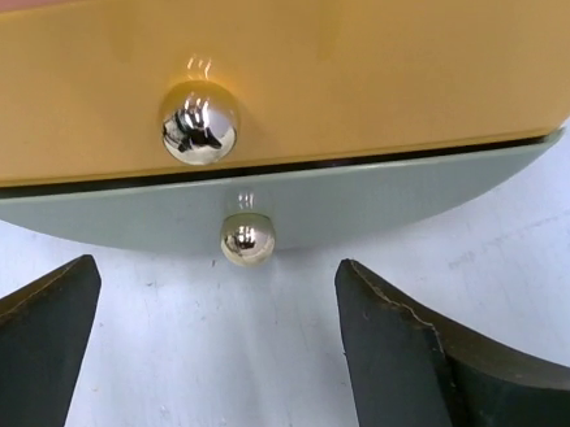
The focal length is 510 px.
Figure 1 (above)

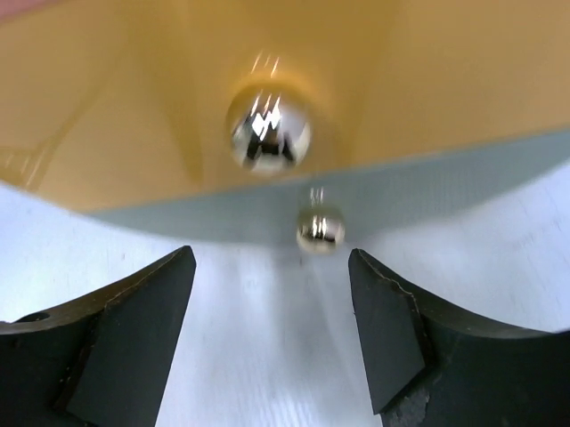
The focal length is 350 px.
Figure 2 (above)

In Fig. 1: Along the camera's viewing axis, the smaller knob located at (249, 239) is 17 cm out.
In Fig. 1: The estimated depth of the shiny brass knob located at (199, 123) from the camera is 11 cm.
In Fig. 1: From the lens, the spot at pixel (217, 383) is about 24 cm away.
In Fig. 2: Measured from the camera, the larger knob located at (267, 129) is 9 cm away.
